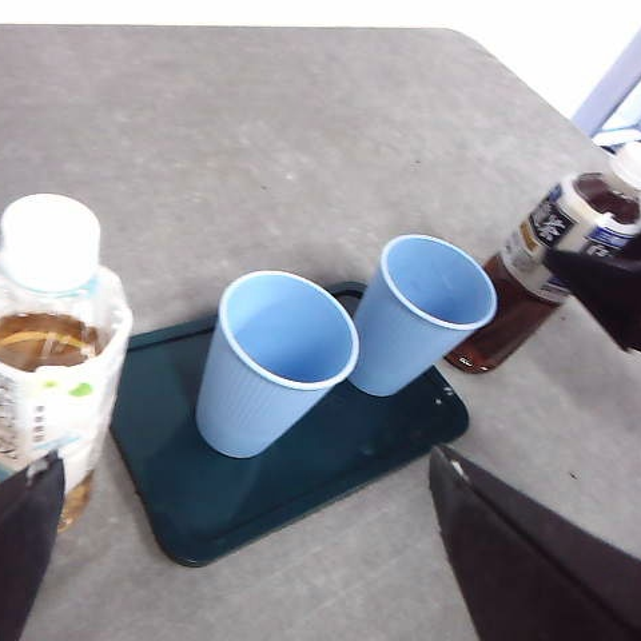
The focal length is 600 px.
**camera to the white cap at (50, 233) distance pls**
207 millimetres

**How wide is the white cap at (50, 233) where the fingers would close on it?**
32 millimetres

